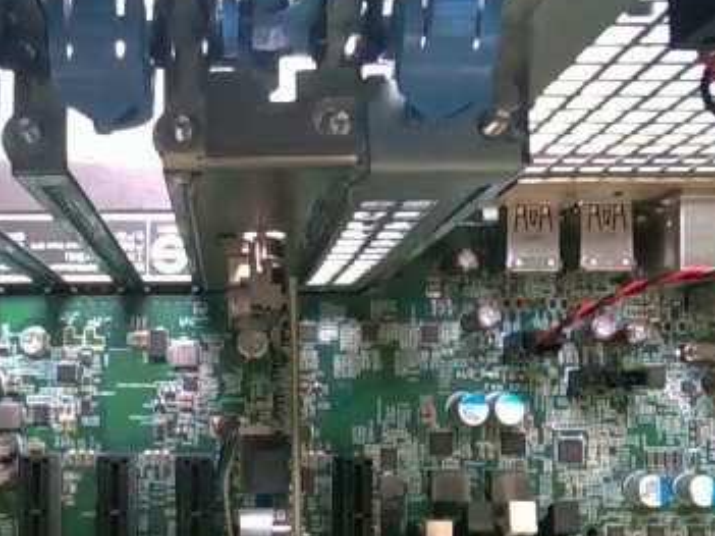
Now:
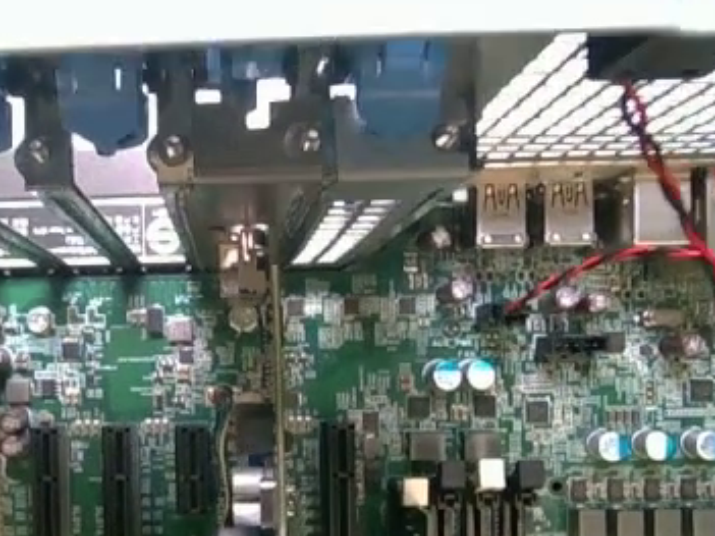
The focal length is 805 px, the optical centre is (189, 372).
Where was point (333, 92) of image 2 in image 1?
[365, 72]
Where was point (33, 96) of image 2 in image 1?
[26, 73]
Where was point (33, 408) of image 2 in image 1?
[24, 435]
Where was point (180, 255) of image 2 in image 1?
[186, 275]
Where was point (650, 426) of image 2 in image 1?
[694, 470]
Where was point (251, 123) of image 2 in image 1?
[274, 97]
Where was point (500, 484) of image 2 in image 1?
[531, 528]
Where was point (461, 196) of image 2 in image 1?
[491, 215]
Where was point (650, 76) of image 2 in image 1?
out of view
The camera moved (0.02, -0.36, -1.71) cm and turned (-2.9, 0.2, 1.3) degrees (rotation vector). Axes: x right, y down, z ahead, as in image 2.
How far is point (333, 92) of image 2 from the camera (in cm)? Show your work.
Same point in image 1: (365, 72)
Lens distortion: small
With the camera's turn undone = (365, 72) rotated by (2.9, -0.2, -1.3) degrees = (358, 21)
Disparity in y = 21 - 92 = -71 px
Pixels from centre = 21 - 372 = -351 px
Depth = (focal length × move down - pixels from centre × move ahead) / disparity = (805 × (-0.36) - (-351) × (-1.71)) / (-71) = (-289.8 - 600.21) / (-71) = -890.01 / (-71) = 12.5 cm
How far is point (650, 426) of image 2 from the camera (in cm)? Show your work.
Same point in image 1: (694, 470)
Lens distortion: small
With the camera's turn undone = (694, 470) rotated by (2.9, -0.2, -1.3) degrees = (689, 417)
Disparity in x = 689 - 650 = 39 px
Pixels from centre = 689 - 189 = 500 px
Depth = (focal length × move right - pixels from centre × move ahead) / disparity = (805 × 0.02 - 500 × (-1.71)) / 39 = (16.1 - (-855)) / 39 = 871.1 / 39 = 22.3 cm
